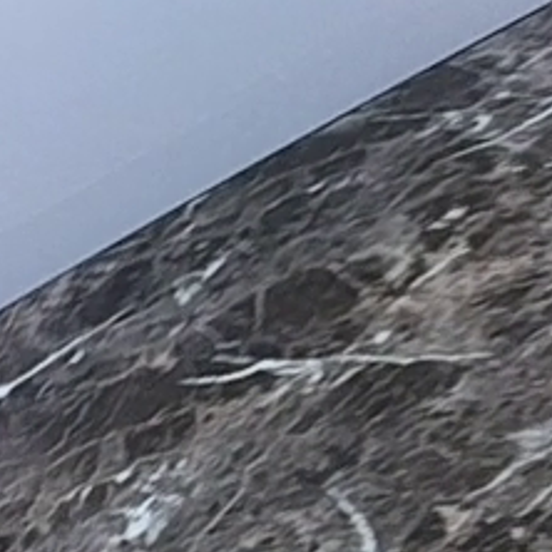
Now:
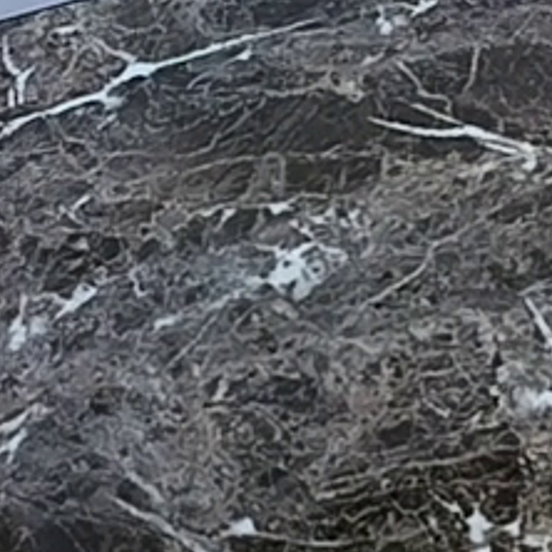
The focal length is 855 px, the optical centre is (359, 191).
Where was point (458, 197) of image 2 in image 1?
[261, 424]
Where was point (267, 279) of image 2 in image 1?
[123, 536]
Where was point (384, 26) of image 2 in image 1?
[182, 297]
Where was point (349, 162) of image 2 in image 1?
[171, 422]
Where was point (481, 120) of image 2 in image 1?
[271, 352]
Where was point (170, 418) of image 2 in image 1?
out of view
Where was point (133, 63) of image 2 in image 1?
out of view
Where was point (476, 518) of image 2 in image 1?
out of view
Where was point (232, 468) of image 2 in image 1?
out of view
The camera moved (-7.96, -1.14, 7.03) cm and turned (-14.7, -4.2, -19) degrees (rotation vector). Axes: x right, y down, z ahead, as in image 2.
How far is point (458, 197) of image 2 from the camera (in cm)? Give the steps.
Match in image 1: (261, 424)
Lens distortion: too large to triangulate
Estimated depth ≈ 37.2 cm
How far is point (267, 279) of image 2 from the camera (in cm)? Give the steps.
Match in image 1: (123, 536)
Lens distortion: too large to triangulate
Estimated depth ≈ 34.5 cm
